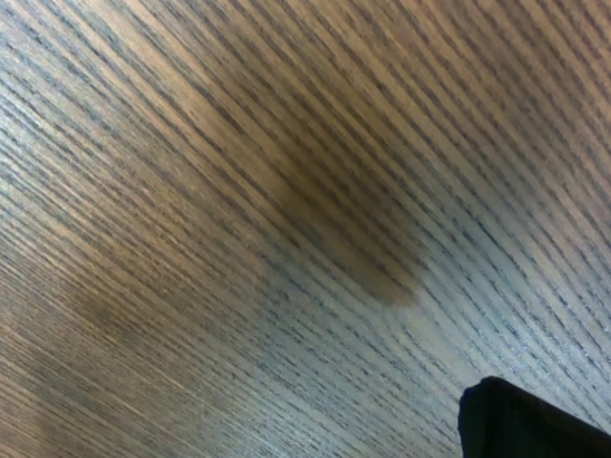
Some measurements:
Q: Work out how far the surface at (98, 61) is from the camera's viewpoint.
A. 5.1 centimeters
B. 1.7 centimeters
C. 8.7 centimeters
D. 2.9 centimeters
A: C
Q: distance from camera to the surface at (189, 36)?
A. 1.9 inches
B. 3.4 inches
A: B
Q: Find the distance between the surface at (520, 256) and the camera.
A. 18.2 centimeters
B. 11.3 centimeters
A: B
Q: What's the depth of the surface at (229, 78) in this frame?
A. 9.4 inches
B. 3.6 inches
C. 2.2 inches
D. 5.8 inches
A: B
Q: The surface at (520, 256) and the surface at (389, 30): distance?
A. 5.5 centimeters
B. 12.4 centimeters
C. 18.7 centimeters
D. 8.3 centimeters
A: A
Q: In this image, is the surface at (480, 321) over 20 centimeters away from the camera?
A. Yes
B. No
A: B
